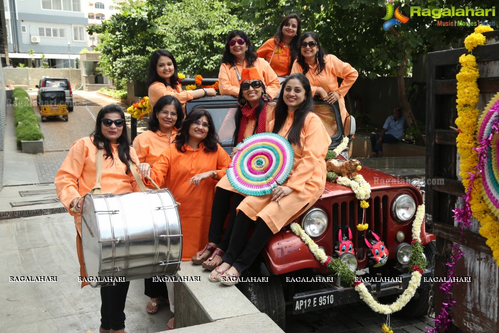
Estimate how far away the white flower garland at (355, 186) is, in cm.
430.9
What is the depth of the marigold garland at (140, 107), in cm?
596.1
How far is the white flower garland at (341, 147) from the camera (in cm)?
534.8
